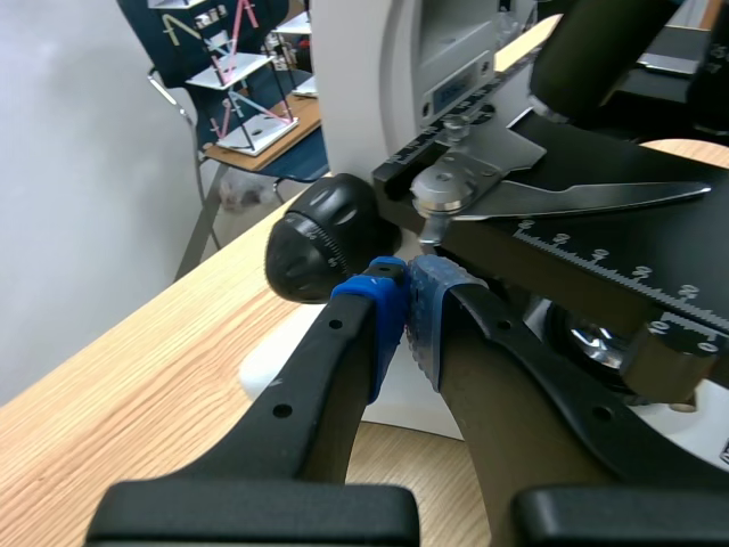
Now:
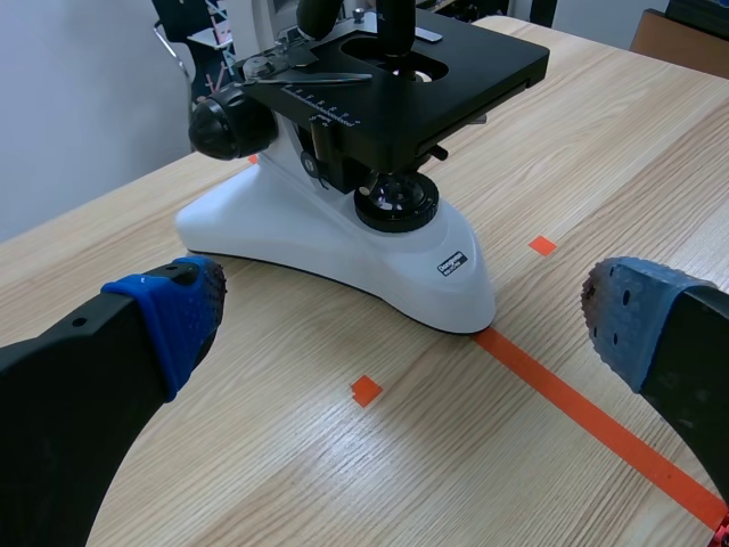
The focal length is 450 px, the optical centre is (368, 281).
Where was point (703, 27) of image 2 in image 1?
out of view
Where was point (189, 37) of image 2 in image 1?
[188, 80]
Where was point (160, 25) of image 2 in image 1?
[155, 72]
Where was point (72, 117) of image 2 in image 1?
[70, 185]
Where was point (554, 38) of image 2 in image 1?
hidden
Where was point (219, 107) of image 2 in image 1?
[313, 226]
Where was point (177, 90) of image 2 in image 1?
[178, 137]
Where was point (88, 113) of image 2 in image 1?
[86, 177]
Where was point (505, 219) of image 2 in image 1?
hidden
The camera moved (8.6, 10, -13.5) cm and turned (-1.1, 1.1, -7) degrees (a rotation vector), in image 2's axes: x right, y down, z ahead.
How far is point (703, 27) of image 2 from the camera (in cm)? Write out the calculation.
In image 1: out of view, so can't triangulate
Estimated depth: about 80.8 cm
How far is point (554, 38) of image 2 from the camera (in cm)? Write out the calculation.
In image 1: hidden, so can't triangulate
Estimated depth: about 70.5 cm
